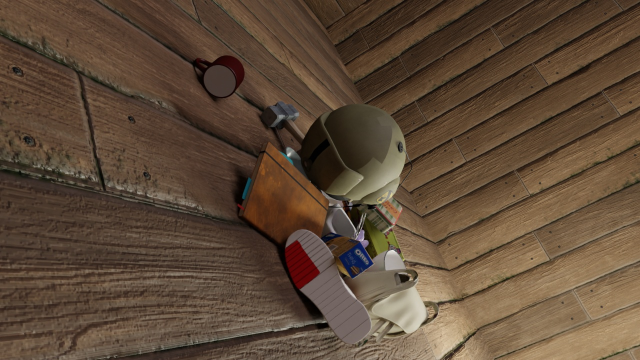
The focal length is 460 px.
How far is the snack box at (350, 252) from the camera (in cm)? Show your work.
Opposite edges: (331, 232), (357, 276)
True size across the view ≈ 10.5 cm
Apparent size = √((357 - 331)² + (276 - 232)²) = 51 px
Depth = focal length · true size / apparent size = 460 · 10.5 / 51 = 94.7 cm
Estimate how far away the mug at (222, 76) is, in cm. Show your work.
Opposite edges: (193, 66), (243, 66)
True size across the view ≈ 10.5 cm
Apparent size = 243 - 193 = 50 px
Depth = focal length · true size / apparent size = 460 · 10.5 / 50 = 96.6 cm
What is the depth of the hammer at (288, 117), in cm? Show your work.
Opposite edges: (266, 107), (348, 200)
True size across the view ≈ 32.2 cm
Apparent size = √((348 - 266)² + (200 - 107)²) = 124 px
Depth = focal length · true size / apparent size = 460 · 32.2 / 124 = 119.5 cm
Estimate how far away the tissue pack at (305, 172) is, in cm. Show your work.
Opposite edges: (288, 152), (339, 206)
True size across the view ≈ 20.1 cm
Apparent size = √((339 - 288)² + (206 - 152)²) = 74 px
Depth = focal length · true size / apparent size = 460 · 20.1 / 74 = 124.9 cm
